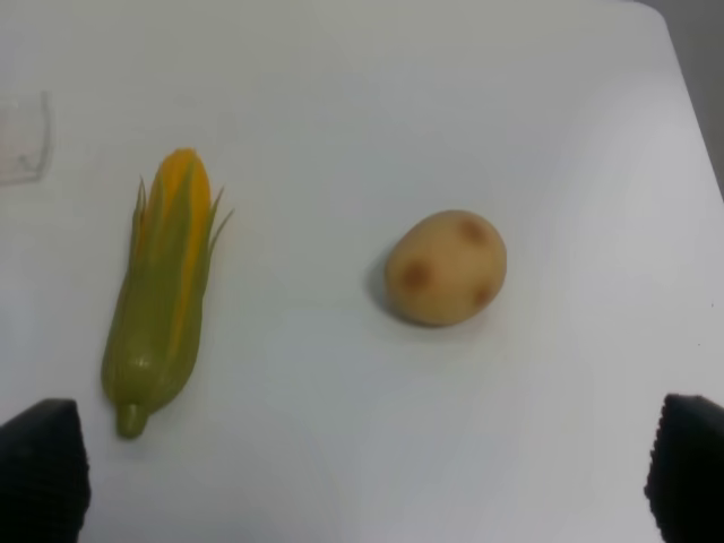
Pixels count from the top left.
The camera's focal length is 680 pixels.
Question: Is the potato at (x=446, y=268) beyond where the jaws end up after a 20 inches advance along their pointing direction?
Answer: no

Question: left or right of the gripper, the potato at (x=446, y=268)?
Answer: right

